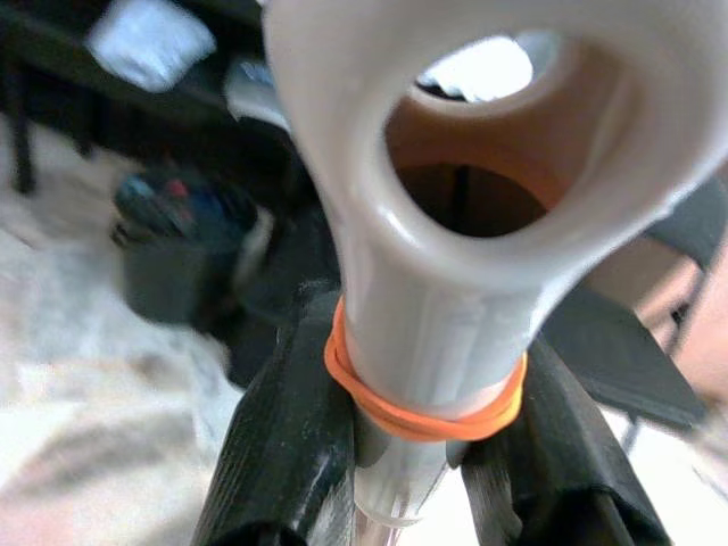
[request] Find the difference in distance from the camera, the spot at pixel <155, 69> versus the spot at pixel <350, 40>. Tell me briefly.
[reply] About 33.2 inches.
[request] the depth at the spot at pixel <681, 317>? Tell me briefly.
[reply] Depth: 40.0 inches.
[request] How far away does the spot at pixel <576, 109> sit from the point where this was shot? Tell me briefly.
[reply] It's 2.4 inches away.
